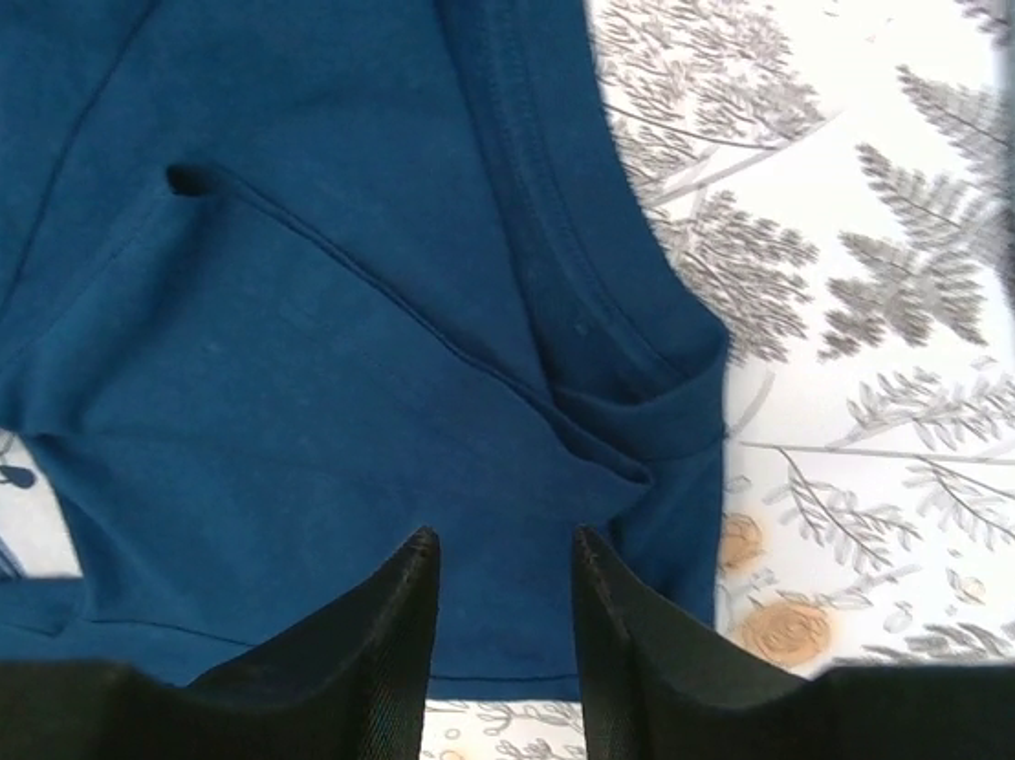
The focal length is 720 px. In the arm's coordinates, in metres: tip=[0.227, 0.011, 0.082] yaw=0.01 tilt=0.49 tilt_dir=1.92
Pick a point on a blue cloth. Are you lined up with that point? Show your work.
Blue cloth: at (303, 279)
Where the gripper would land: (542, 432)
Gap right in the image ≈ -0.070 m
Gap up in the image ≈ 0.040 m
Image right, in the arm's axes = (cos(yaw), sin(yaw)) = (cos(0.01), sin(0.01)) = (1.000, 0.010)
Image up, in the arm's axes = (-sin(yaw), cos(yaw)) = (-0.010, 1.000)
Move = gap right × image right + gap up × image up = -0.070 × (1.000, 0.010) + 0.040 × (-0.010, 1.000) = (-0.070, 0.039) m
New position = tip + move = (0.227, 0.011) + (-0.070, 0.039) = (0.157, 0.050) m
Distance to move = √((-0.070)² + 0.039²) = 0.080 m
Lined up (within 0.02 m)? 0.080 ≥ 0.02, so no
